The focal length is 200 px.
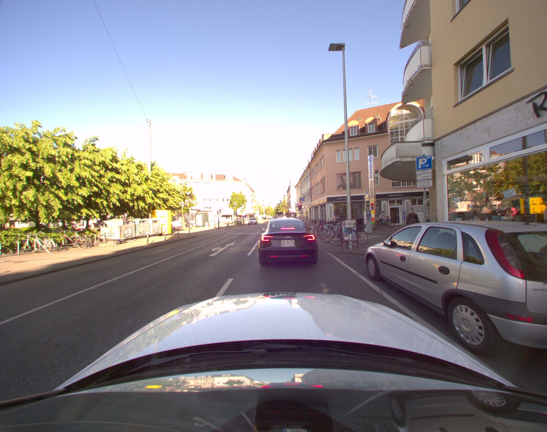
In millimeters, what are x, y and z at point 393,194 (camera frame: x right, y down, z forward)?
(13887, -2438, 24438)

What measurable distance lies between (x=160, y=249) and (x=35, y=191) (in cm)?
643

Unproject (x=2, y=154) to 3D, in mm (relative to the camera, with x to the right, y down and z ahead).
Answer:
(-12842, -2762, 9578)

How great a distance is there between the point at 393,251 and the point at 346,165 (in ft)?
18.1

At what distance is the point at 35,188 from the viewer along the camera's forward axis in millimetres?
10449

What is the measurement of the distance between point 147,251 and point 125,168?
866cm

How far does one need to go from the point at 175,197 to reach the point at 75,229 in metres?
8.83

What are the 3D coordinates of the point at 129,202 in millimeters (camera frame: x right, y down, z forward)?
(-11520, -971, 15952)

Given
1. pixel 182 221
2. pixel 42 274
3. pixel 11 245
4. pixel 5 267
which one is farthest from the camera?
pixel 182 221

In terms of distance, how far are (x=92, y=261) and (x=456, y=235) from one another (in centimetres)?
1168

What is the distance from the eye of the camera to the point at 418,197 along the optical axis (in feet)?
77.9

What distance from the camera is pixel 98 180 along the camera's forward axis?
13666mm

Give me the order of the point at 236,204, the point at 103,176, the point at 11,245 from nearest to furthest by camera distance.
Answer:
the point at 11,245
the point at 103,176
the point at 236,204

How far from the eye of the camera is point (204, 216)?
37272 millimetres

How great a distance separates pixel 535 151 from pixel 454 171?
7.86 feet

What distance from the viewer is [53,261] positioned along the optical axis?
840 cm

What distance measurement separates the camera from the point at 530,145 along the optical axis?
6.58 meters

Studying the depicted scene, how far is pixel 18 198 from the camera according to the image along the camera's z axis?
9.61 meters

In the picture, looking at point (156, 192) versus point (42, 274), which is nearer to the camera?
point (42, 274)

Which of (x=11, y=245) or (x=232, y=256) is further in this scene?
(x=11, y=245)

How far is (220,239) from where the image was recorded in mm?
14815

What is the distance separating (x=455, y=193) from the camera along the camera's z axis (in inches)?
320

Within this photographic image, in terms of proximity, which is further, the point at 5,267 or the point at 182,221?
the point at 182,221
